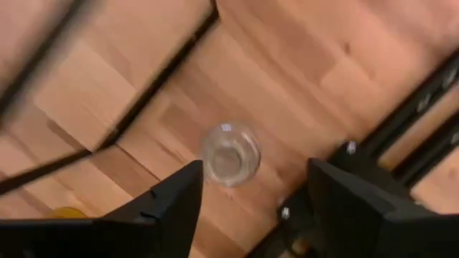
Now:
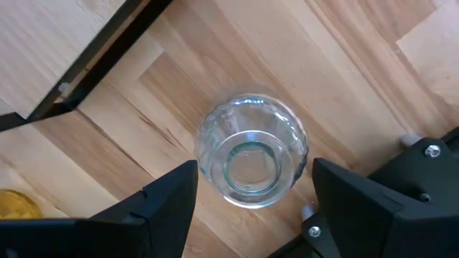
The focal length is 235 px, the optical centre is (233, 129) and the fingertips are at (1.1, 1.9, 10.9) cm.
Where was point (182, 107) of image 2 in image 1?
[187, 137]
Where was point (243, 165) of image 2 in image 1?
[224, 163]
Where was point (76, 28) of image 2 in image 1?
[121, 94]
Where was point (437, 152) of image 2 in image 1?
[353, 149]
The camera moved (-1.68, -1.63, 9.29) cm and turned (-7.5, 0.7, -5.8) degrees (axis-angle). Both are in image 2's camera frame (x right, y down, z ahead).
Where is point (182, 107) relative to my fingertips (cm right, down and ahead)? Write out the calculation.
In image 1: (187, 137)
Lens distortion: small
Without the rotation = (187, 137) rotated by (7.5, -0.7, 5.8) degrees = (185, 101)
Parallax in y = 101 − 107 = -6 px, too small to triangulate
Estimated depth ≈ 18.8 cm
Right of the camera = (x − centre x) × depth ÷ focal length = (182 − 233) × 18.8 ÷ 235 = -4.1 cm
Down from the camera = (y − centre y) × depth ÷ focal length = (107 − 129) × 18.8 ÷ 235 = -1.8 cm
From the fingertips = (right, down, depth) − fingertips = (-4.1, -1.8, 18.8) − (1.1, 1.9, 10.9) = (-5.2, -3.7, 7.9) cm
Between the fingers? no
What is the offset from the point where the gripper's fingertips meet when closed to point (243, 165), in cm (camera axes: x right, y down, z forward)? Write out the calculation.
In image 1: (224, 163)
Lens distortion: small
Without the rotation = (224, 163) rotated by (7.5, -0.7, 5.8) degrees = (219, 131)
Parallax in y = 131 − 165 = -34 px
Pixels from centre = 131 − 129 = 2 px
Depth = (focal length × move down − pixels from centre × move ahead) ÷ parallax = (235 × (-1.63) − 2 × 9.29) ÷ (-34) = (-383.05 − 18.58) ÷ (-34) = -401.63 ÷ (-34) = 11.8 cm
Right of the camera = (x − centre x) × depth ÷ focal length = (243 − 233) × 11.8 ÷ 235 = 0.5 cm
Down from the camera = (y − centre y) × depth ÷ focal length = (165 − 129) × 11.8 ÷ 235 = 1.8 cm
From the fingertips = (right, down, depth) − fingertips = (0.5, 1.8, 11.8) − (1.1, 1.9, 10.9) = (-0.6, -0.1, 0.9) cm
Between the fingers? maybe
